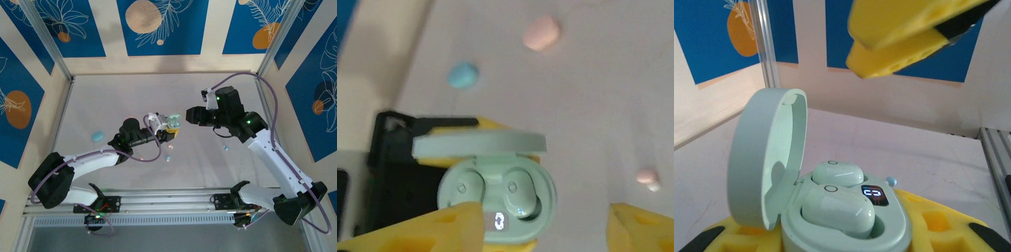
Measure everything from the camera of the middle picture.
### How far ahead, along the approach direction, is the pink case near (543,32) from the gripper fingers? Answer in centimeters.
The pink case near (543,32) is 40.0 centimeters ahead.

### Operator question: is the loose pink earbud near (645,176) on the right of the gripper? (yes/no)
yes

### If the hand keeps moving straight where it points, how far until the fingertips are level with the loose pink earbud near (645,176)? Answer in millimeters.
209 millimeters forward.

